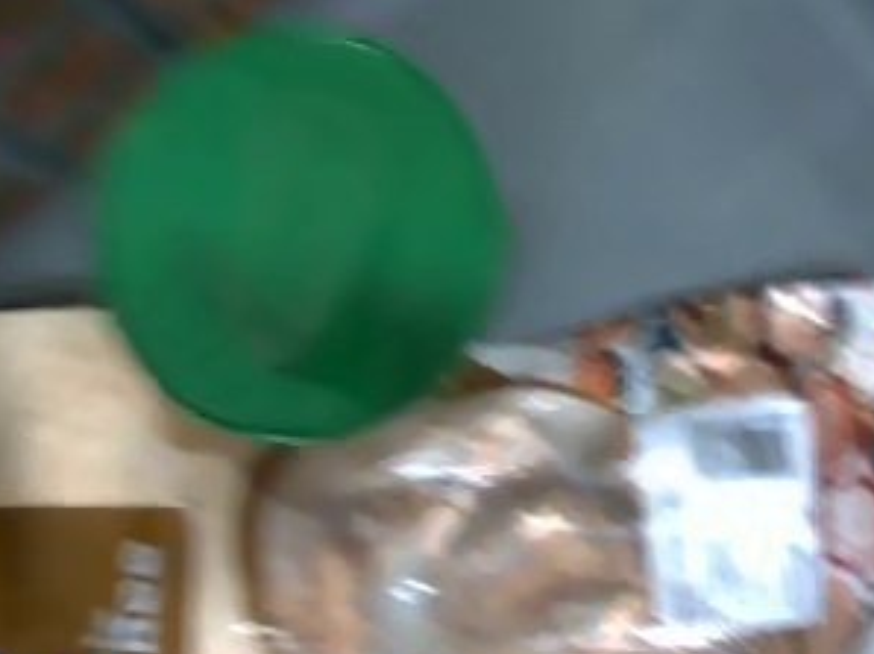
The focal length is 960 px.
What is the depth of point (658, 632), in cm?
20.4
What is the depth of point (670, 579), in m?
0.205
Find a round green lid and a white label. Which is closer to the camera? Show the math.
Round green lid: at (306, 233), depth: about 15.0 cm
White label: at (722, 453), depth: about 20.8 cm
Comparison: 15.0 < 20.8
Closer: round green lid
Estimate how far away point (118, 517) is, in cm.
20.2
